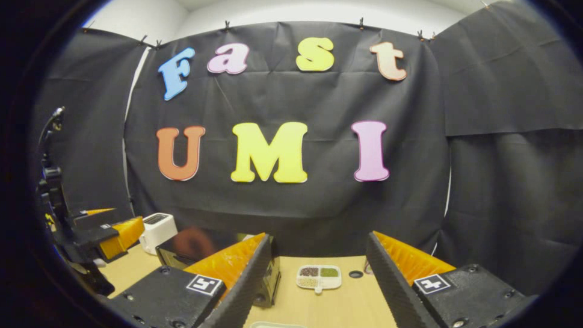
Estimate how far point (196, 147) lies from point (415, 78) in the physical scene. Report lengths in centimeters. Format: JSON
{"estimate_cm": 113}

Does point (196, 147) or point (185, 237) sit farther from the camera? Format: JSON
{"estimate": "point (196, 147)"}

Point (334, 112) — depth in centimeters? Format: JSON
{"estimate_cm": 78}

